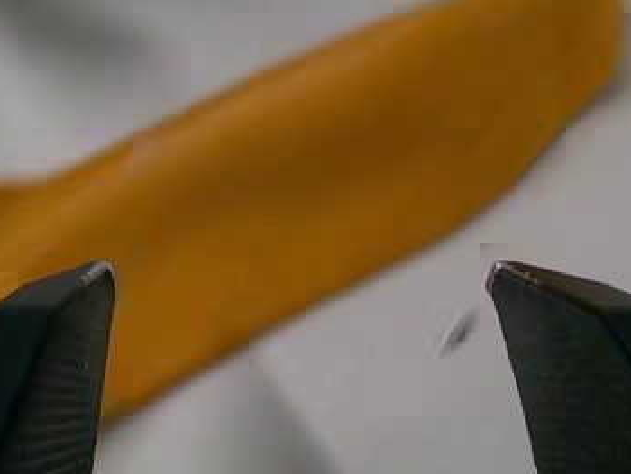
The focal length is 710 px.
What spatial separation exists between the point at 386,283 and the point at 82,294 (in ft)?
0.23

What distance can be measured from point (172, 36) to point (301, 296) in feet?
0.29

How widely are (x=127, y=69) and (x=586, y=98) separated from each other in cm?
11.4

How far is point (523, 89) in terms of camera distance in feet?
0.50

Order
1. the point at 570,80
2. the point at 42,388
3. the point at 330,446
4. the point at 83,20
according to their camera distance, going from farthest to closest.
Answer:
the point at 83,20
the point at 570,80
the point at 330,446
the point at 42,388

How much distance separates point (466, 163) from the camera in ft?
0.49

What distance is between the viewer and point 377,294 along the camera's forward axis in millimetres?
140

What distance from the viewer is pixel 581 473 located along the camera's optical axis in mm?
81

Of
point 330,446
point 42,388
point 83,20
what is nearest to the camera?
point 42,388

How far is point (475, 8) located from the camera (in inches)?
5.98

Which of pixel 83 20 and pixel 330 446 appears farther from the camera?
pixel 83 20

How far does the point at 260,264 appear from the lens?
0.14m

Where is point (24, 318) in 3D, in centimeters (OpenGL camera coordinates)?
(-3.1, -0.9, -7.3)

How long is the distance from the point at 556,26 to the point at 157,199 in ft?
0.30

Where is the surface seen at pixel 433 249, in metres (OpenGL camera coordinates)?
(0.023, -0.003, -0.143)

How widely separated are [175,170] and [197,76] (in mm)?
43

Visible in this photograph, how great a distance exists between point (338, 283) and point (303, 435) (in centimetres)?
3.1

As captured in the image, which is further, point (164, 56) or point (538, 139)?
point (164, 56)

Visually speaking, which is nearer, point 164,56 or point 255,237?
point 255,237

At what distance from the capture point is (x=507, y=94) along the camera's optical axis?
0.500 feet

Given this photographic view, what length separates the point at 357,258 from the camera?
144 millimetres

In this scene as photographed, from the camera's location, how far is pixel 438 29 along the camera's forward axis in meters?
0.15

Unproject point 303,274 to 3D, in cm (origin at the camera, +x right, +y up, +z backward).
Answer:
(-0.3, -0.8, -14.4)
